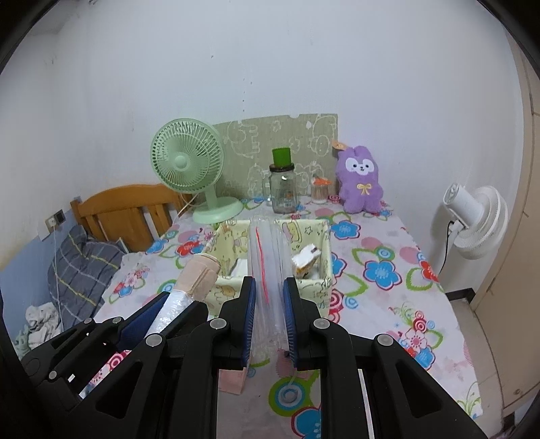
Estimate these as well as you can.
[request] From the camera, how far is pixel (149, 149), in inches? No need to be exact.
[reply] 28 inches
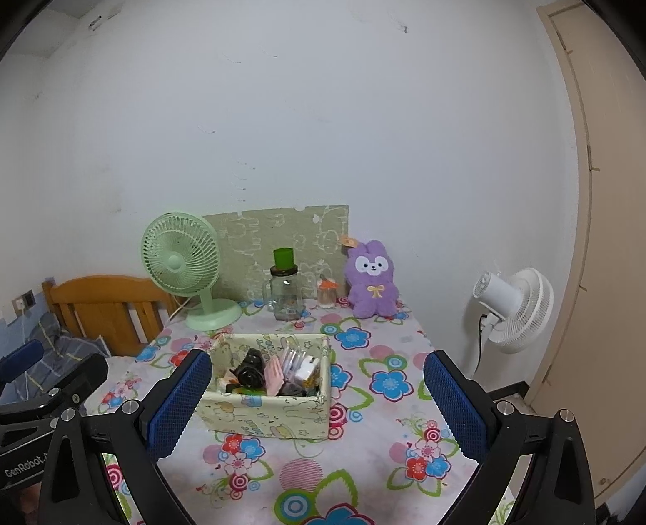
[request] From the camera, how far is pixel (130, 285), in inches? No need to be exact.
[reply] 29 inches
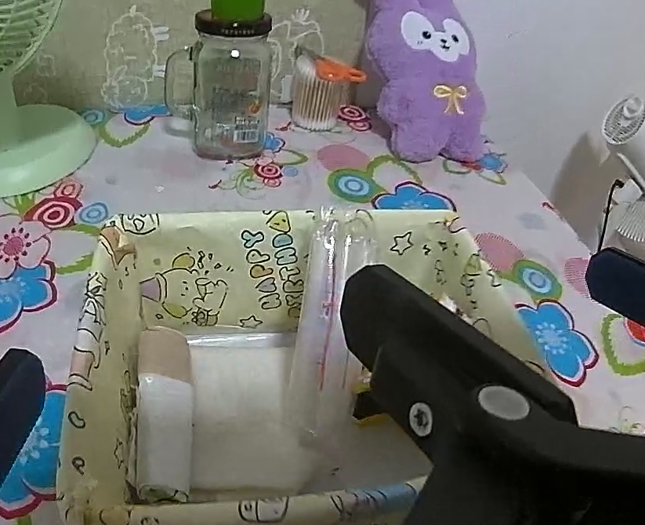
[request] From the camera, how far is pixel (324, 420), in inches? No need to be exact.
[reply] 9 inches
